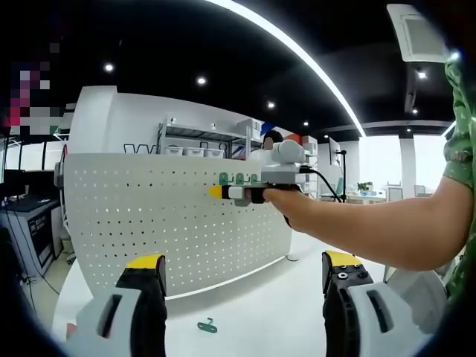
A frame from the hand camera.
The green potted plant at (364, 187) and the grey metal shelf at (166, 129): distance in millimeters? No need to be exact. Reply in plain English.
Close to 4314 mm.
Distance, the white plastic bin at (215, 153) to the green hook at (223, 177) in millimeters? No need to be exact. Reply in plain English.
2093 mm or so.
